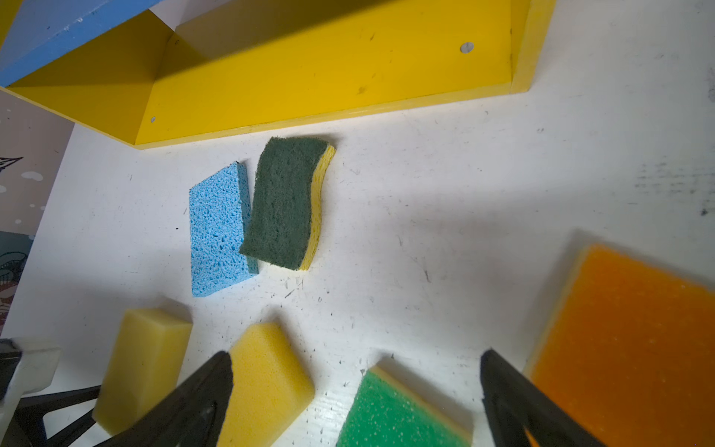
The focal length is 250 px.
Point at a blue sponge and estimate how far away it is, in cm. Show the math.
Pixel: (219, 203)
Edge pixels: (213, 175), (225, 287)
Size in the image = sqrt((225 - 213)^2 + (287 - 175)^2) = 113 px
Real size ≈ 12.0 cm
Depth = focal length * real size / size in the image = 250 * 12.0 / 113 = 26.5 cm
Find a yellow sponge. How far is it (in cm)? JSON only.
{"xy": [274, 392], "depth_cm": 18.1}
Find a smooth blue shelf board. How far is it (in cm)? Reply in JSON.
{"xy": [68, 27], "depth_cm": 17.8}
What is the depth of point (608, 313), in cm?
12.6
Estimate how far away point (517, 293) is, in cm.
15.9
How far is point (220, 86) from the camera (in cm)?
32.3
